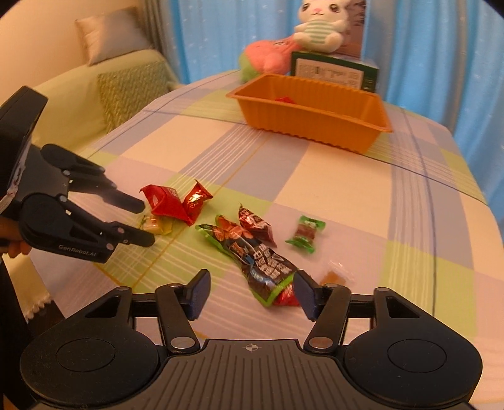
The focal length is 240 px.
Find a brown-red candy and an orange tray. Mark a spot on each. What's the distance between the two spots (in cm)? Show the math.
Brown-red candy: at (254, 226), depth ≈ 22.5 cm
Orange tray: at (314, 113), depth ≈ 32.0 cm
Difference across the image ≈ 18.8 cm
Depth difference = 32.0 − 22.5 = 9.5 cm
Straight-line distance = √(difference across the image² + depth difference²) = √(18.8² + 9.5²) = 21.1 cm
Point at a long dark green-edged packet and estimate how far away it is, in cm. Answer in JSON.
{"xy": [258, 258], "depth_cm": 20.7}
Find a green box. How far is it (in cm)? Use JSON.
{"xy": [334, 71], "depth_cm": 42.1}
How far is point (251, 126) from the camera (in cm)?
40.2
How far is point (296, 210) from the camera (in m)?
0.27
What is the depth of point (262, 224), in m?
0.23
